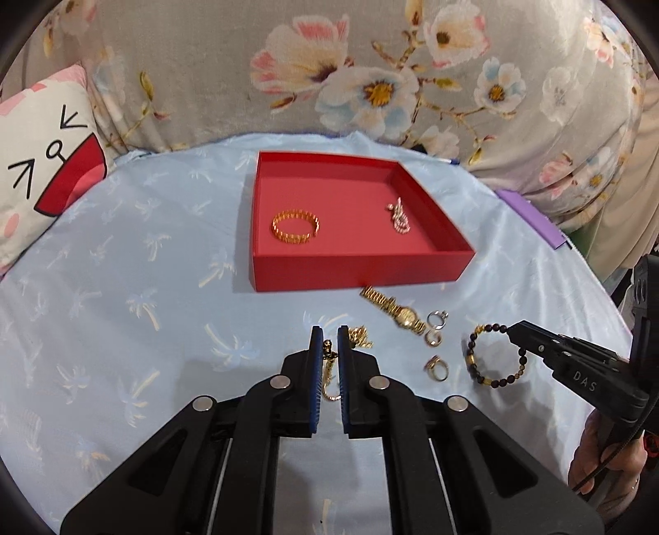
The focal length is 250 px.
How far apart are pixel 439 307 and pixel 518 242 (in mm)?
327

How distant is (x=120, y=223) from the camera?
0.263 m

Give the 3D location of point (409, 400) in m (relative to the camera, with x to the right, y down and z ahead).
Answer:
(0.024, 0.040, 0.066)

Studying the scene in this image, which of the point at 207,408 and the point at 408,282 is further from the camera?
the point at 408,282

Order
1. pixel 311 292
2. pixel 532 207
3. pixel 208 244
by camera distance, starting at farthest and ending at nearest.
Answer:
pixel 532 207 > pixel 208 244 > pixel 311 292

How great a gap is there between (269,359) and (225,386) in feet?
0.139

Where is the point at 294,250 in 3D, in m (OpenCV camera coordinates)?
(-0.040, -0.019, 0.282)

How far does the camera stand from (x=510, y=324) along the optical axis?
0.823 feet

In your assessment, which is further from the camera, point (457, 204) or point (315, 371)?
point (457, 204)

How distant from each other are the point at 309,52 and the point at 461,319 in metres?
0.495

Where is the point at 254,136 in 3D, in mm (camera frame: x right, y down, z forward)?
(-157, -275, 465)

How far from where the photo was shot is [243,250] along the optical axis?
26.9 cm

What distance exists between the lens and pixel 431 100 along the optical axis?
44.7cm

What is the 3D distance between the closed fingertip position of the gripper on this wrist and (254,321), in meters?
0.103

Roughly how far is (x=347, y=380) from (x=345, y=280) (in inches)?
6.50

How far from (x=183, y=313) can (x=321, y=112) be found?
1.526ft

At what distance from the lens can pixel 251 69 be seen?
0.347m

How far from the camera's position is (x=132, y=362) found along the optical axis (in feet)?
0.496

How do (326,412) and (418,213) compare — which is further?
(418,213)

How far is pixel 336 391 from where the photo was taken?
175mm

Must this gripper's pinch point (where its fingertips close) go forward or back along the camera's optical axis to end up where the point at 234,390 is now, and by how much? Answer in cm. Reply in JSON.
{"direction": "forward", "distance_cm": 3.1}

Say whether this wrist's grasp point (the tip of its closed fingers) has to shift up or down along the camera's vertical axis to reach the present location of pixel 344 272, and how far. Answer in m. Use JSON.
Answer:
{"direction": "up", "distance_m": 0.030}

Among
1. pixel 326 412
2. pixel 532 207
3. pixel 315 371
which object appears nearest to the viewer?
pixel 315 371

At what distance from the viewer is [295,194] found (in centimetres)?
36.5

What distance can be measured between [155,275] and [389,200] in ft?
1.159

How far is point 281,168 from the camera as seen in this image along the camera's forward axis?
0.383m

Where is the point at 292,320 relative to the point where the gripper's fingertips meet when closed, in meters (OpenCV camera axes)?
(-0.032, 0.012, 0.087)
